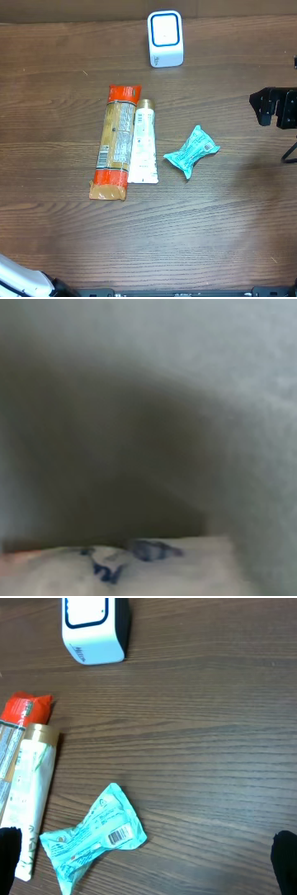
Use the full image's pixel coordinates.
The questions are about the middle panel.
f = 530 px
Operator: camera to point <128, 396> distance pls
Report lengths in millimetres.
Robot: 101 millimetres
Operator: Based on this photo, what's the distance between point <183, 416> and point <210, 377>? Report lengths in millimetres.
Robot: 9 millimetres
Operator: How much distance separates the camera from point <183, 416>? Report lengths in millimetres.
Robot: 102 millimetres
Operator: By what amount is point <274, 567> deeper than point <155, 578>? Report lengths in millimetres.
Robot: 22 millimetres
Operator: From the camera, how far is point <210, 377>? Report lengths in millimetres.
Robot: 100 millimetres
